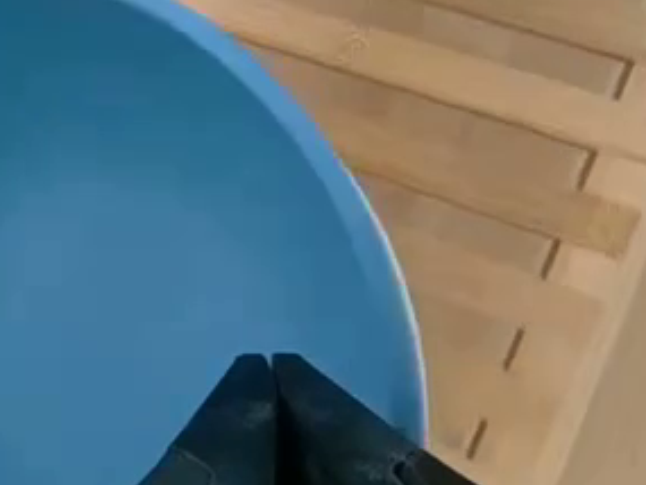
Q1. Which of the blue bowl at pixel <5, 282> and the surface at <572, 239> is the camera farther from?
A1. The surface at <572, 239>.

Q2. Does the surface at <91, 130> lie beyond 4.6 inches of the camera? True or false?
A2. True.

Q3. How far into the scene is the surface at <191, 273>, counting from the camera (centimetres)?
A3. 15.5 centimetres.

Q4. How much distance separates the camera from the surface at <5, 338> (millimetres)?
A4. 160 millimetres.

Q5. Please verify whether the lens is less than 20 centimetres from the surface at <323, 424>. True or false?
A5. True.

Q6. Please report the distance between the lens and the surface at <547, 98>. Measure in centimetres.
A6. 21.6 centimetres.

